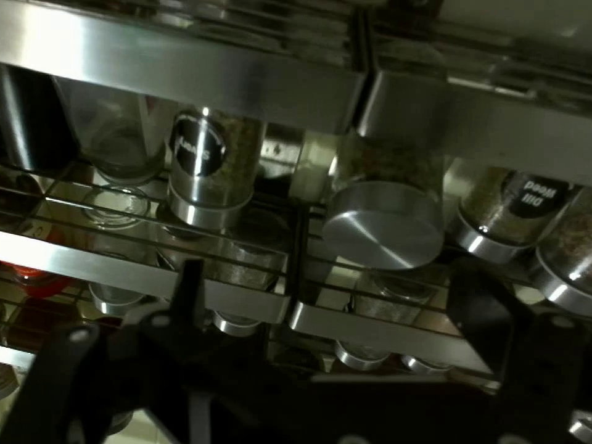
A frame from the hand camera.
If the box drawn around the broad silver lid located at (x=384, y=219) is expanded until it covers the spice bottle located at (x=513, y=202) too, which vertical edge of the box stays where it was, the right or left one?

left

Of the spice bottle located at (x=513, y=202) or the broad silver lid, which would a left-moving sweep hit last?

the broad silver lid

